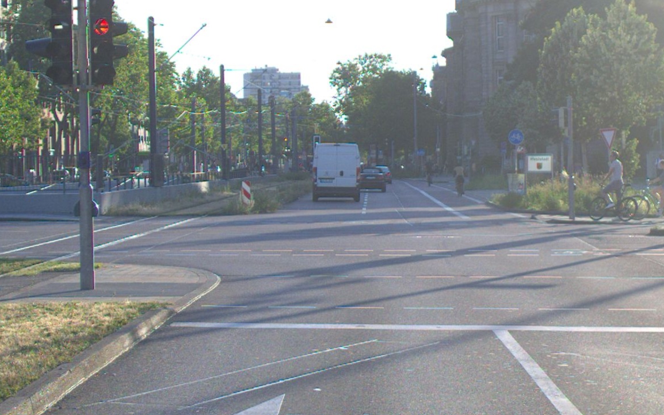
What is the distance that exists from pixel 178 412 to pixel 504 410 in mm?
1965

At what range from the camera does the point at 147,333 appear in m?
16.0

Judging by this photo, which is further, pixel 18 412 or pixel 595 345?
pixel 595 345

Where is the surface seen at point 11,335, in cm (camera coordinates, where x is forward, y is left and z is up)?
(1623, 263, -104)

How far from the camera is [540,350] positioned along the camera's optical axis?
630 inches

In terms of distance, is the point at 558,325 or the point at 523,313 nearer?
the point at 558,325

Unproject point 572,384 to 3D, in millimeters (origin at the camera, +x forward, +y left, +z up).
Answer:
(13544, -1654, -1207)

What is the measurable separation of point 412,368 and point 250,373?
1298 mm

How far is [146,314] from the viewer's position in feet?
59.3

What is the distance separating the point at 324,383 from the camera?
43.9 ft

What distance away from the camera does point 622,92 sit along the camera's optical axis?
69024 millimetres

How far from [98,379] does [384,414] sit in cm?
234

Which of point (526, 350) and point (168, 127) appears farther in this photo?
point (168, 127)

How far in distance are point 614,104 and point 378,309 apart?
5021 centimetres

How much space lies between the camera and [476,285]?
24469 millimetres

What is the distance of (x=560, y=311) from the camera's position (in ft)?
66.3

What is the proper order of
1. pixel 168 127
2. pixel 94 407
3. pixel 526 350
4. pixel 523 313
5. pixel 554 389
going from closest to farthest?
pixel 94 407, pixel 554 389, pixel 526 350, pixel 523 313, pixel 168 127

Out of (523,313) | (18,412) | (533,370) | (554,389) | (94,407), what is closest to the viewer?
(18,412)

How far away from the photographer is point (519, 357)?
15412 millimetres

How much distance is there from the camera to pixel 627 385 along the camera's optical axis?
13.5m

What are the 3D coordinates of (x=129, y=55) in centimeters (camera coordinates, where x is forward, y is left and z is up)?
(2281, 234, 175)

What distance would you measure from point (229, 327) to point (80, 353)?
374 centimetres

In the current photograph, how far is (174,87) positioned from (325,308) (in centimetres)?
5572
